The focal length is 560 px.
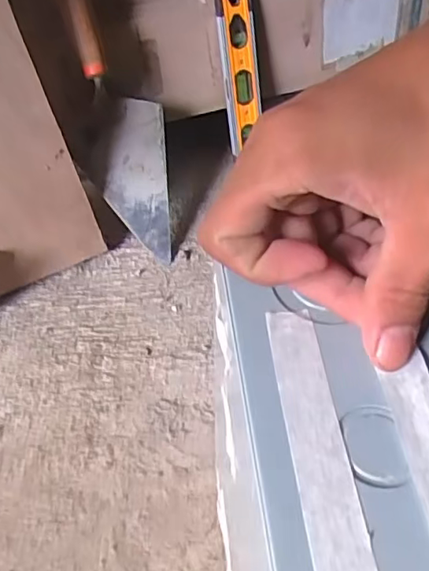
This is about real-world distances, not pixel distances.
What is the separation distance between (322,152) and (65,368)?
0.44 m

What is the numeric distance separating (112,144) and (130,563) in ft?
1.36

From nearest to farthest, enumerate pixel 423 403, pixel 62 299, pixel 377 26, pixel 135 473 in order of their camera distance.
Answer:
1. pixel 423 403
2. pixel 135 473
3. pixel 62 299
4. pixel 377 26

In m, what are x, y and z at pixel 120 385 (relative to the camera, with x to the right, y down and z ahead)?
(-0.090, 0.096, 0.536)

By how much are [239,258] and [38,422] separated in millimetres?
389

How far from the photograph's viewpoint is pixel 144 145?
2.061 ft

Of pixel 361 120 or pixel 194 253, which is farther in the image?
pixel 194 253

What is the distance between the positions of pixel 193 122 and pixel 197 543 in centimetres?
48.2

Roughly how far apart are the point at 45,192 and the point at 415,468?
1.603 feet

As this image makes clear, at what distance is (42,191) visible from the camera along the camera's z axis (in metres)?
0.57

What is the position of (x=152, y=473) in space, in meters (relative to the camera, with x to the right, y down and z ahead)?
(-0.053, 0.161, 0.482)

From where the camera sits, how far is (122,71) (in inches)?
24.29

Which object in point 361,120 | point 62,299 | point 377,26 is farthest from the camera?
point 377,26

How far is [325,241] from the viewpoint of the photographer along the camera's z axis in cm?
21.6

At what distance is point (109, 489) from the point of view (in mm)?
472

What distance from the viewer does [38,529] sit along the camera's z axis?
45.2cm

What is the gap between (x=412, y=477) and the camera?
17.3 centimetres

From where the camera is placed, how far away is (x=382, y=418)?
0.611 feet

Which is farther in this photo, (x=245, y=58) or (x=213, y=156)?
(x=213, y=156)

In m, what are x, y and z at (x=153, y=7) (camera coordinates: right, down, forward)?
(-0.069, -0.315, 0.628)

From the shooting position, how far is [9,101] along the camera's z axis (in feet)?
1.72

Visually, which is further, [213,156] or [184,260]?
[213,156]

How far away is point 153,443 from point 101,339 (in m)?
0.13
